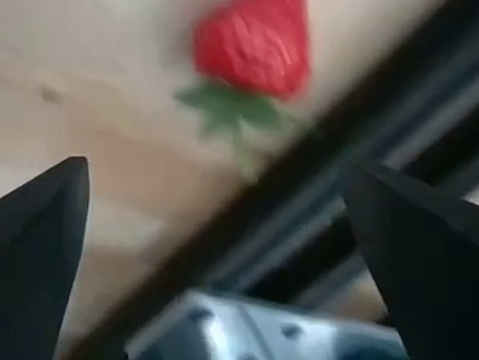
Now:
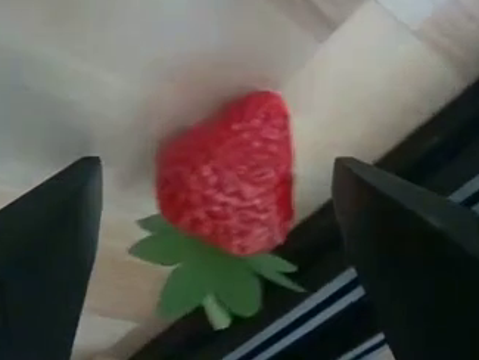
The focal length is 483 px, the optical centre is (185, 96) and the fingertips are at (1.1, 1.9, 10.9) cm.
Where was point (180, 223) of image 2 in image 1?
[218, 74]
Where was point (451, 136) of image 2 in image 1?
[447, 25]
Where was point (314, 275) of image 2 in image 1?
[333, 128]
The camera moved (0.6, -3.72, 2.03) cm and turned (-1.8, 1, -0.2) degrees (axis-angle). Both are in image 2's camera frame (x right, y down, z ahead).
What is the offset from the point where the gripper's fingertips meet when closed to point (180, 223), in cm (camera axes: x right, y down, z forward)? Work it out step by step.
Match in image 1: (218, 74)
Lens distortion: small
With the camera's turn undone = (218, 74) rotated by (1.8, -1, 0.2) degrees = (210, 59)
Parallax in y = 59 - 223 = -164 px
Pixels from centre = 59 - 96 = -37 px
Depth = (focal length * move down - pixels from centre * move ahead) / parallax = (483 * (-3.72) - (-37) * 2.03) / (-164) = (-1796.76 - (-75.11)) / (-164) = -1721.65 / (-164) = 10.5 cm
Right of the camera = (x - centre x) * depth / focal length = (180 - 185) * 10.5 / 483 = -0.1 cm
Down from the camera = (y - centre y) * depth / focal length = (223 - 96) * 10.5 / 483 = 2.8 cm
From the fingertips = (right, down, depth) - fingertips = (-0.1, 2.8, 10.5) - (1.1, 1.9, 10.9) = (-1.2, 0.9, -0.4) cm
Between the fingers? yes
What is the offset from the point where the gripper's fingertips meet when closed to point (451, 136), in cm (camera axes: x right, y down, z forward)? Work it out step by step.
Match in image 1: (447, 25)
Lens distortion: small
With the camera's turn undone = (447, 25) rotated by (1.8, -1, 0.2) degrees = (438, 11)
Parallax in y = 11 - 136 = -125 px
Pixels from centre = 11 - 96 = -85 px
Depth = (focal length * move down - pixels from centre * move ahead) / parallax = (483 * (-3.72) - (-85) * 2.03) / (-125) = (-1796.76 - (-172.55)) / (-125) = -1624.21 / (-125) = 13.0 cm
Right of the camera = (x - centre x) * depth / focal length = (451 - 185) * 13.0 / 483 = 7.2 cm
Down from the camera = (y - centre y) * depth / focal length = (136 - 96) * 13.0 / 483 = 1.1 cm
From the fingertips = (right, down, depth) - fingertips = (7.2, 1.1, 13.0) - (1.1, 1.9, 10.9) = (6.1, -0.8, 2.1) cm
Between the fingers? no
